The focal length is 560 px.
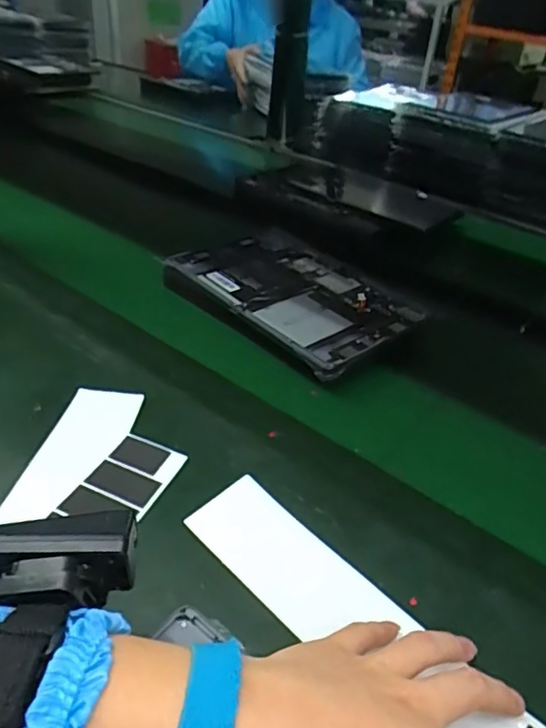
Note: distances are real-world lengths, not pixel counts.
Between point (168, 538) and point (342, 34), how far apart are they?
1.66 metres

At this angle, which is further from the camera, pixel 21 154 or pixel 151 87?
pixel 151 87

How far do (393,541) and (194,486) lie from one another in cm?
14.0

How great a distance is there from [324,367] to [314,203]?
430 mm

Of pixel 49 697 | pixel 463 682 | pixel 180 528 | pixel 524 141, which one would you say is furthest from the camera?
pixel 524 141

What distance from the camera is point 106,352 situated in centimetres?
51.6

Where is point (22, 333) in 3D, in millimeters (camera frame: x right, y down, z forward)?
(-239, -30, 537)

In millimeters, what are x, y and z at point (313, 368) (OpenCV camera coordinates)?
(36, 4, 495)

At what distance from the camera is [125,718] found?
19.3cm

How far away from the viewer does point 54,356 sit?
1.684ft

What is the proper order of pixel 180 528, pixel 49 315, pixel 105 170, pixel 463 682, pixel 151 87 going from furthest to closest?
pixel 151 87 → pixel 105 170 → pixel 49 315 → pixel 180 528 → pixel 463 682

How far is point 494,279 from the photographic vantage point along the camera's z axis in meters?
0.81

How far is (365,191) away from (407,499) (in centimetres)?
75.9

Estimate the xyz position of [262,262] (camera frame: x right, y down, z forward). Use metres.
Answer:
(-0.012, -0.119, 0.661)

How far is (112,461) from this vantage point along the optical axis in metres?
0.41

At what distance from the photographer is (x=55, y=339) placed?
533mm

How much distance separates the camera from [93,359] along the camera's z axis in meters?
0.51

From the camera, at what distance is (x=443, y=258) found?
766mm

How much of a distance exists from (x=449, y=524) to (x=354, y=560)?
7.1 centimetres

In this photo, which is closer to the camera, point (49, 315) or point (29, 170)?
point (49, 315)

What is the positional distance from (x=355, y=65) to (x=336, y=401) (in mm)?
1561

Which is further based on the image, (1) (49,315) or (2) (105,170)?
(2) (105,170)

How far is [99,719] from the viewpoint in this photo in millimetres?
191
